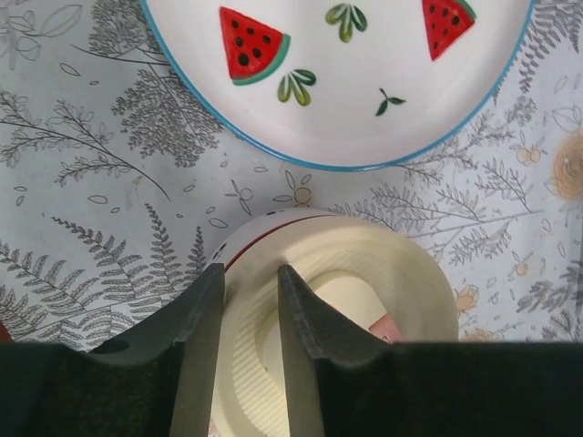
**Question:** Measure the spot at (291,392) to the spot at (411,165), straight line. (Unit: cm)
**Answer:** 17.0

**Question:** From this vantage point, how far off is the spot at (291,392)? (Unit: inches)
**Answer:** 3.9

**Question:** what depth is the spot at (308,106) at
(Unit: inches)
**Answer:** 7.8

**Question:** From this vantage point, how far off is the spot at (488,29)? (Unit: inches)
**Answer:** 8.7

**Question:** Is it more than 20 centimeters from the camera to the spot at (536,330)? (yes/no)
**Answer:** Yes

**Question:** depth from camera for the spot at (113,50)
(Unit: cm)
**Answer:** 17.1

